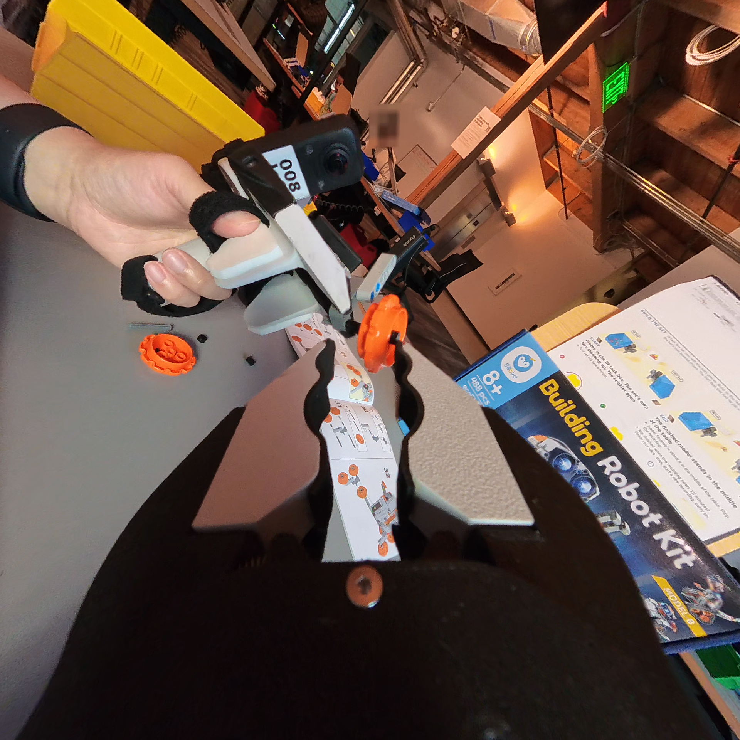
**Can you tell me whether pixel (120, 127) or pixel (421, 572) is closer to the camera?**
Pixel (421, 572) sits closer.

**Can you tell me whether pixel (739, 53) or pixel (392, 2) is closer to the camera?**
Pixel (739, 53) sits closer.

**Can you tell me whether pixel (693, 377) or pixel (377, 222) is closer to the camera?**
Pixel (693, 377) sits closer.

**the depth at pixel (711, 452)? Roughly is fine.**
Looks like 0.38 m.

